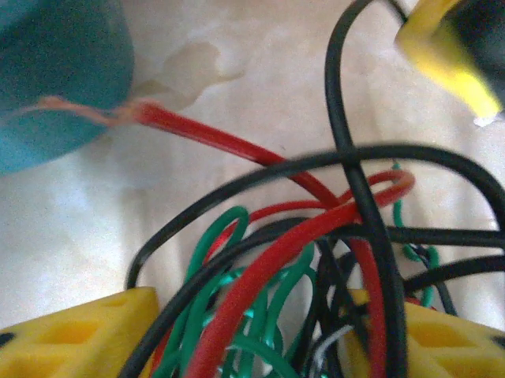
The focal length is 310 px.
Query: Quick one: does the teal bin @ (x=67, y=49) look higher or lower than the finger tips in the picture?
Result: higher
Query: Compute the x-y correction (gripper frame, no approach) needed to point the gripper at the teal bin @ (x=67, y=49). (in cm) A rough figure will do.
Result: 4 centimeters left and 7 centimeters up
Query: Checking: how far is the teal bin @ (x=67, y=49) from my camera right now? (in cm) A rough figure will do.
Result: 8 centimeters
